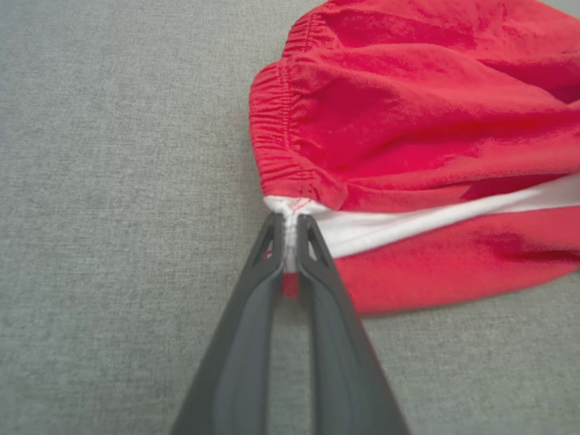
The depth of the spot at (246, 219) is 0.130 m.
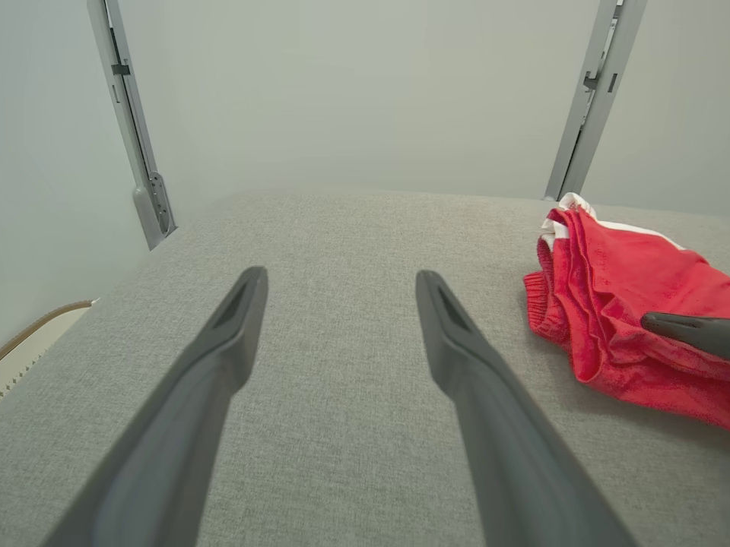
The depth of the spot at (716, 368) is 0.218 m.
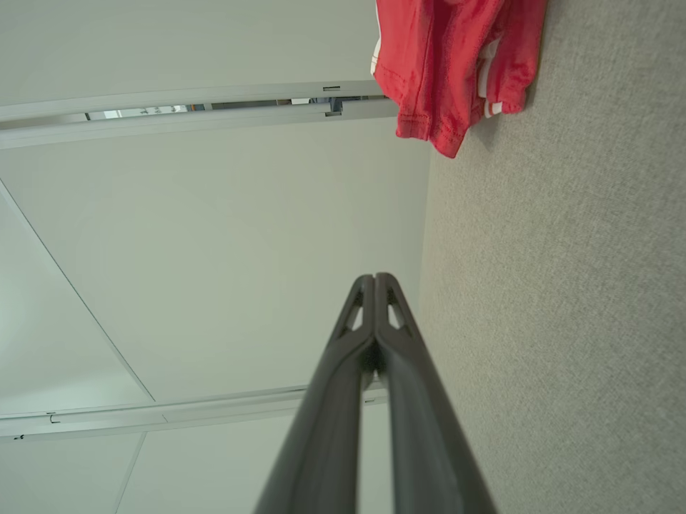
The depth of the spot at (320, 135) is 0.728 m.
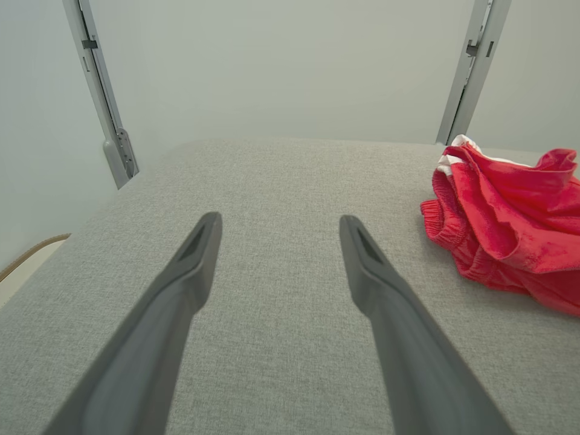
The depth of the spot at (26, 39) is 0.527 m.
